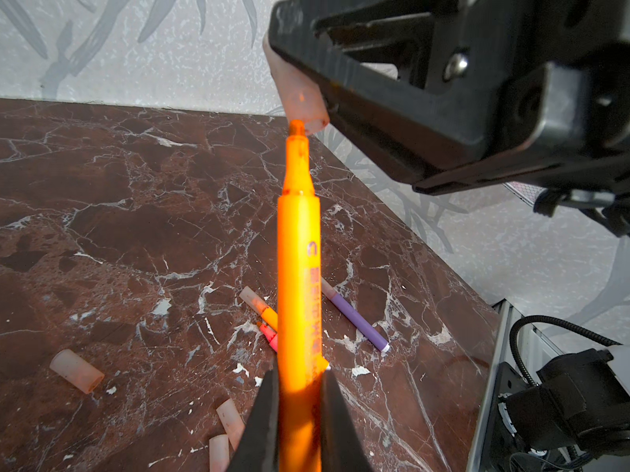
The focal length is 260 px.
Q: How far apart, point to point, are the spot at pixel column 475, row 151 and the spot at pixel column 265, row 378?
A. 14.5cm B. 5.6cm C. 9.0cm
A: C
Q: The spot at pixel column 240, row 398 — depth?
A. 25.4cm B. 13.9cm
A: A
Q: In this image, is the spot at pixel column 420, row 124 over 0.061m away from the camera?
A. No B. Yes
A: B
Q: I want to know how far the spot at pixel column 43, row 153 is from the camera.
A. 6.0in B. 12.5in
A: B
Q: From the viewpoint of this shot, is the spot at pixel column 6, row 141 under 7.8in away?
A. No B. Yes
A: A
